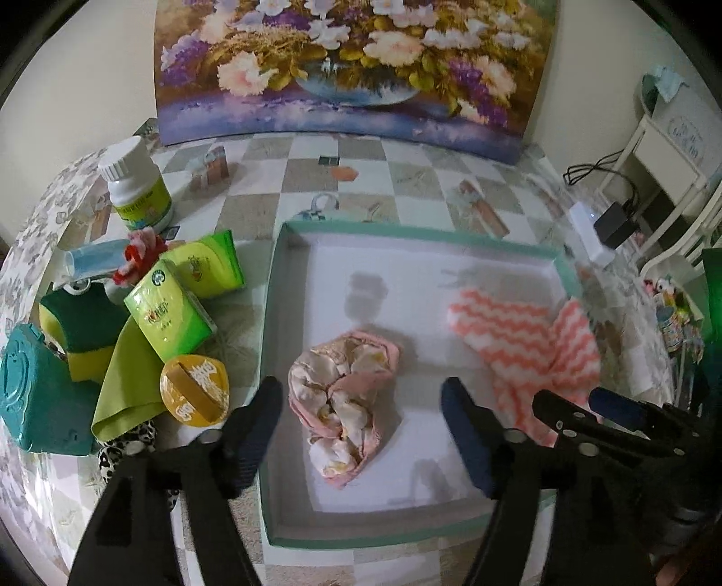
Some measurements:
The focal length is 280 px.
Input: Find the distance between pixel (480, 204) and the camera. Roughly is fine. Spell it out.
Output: Two hundred ninety-eight millimetres
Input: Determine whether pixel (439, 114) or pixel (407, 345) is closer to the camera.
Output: Pixel (407, 345)
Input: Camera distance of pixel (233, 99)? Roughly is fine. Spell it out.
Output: Two hundred seventy-three millimetres
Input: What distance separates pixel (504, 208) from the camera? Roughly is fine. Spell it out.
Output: Three hundred four millimetres
